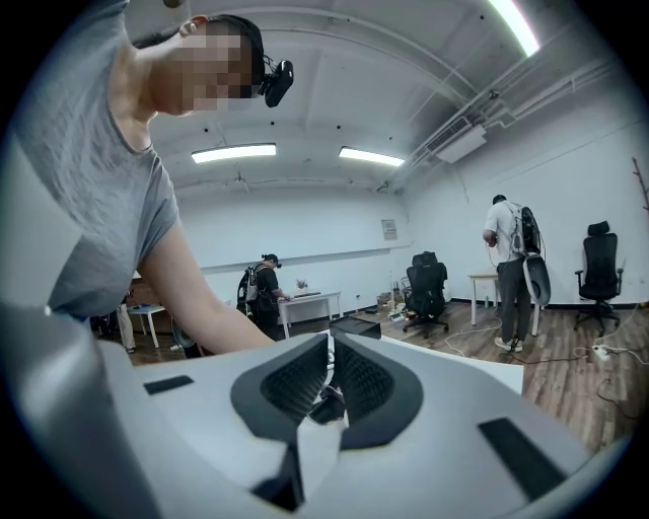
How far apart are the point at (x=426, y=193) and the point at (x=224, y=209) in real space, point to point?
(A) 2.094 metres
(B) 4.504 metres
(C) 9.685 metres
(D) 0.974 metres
B
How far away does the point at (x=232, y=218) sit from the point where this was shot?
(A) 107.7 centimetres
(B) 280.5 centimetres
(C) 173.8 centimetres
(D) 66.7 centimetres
B
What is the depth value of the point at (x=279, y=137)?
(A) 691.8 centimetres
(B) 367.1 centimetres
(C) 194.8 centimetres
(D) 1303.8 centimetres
C
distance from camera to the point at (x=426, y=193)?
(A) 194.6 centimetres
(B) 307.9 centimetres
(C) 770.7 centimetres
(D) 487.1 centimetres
B
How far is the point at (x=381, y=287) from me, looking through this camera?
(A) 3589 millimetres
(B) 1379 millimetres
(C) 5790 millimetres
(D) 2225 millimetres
A
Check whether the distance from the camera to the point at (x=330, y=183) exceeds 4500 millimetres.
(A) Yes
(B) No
B
